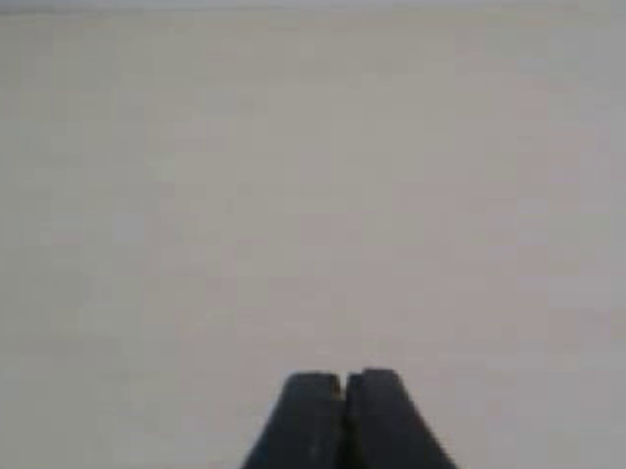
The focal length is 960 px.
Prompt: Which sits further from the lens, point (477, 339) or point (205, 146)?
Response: Point (205, 146) lies farther out.

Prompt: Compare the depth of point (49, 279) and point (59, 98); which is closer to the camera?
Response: Looks like point (49, 279).

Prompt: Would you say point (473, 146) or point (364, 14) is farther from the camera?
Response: Point (364, 14) is further.

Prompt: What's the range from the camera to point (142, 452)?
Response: Depth: 35 cm.

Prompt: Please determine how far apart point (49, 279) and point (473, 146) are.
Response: Roughly 23 cm in a straight line.

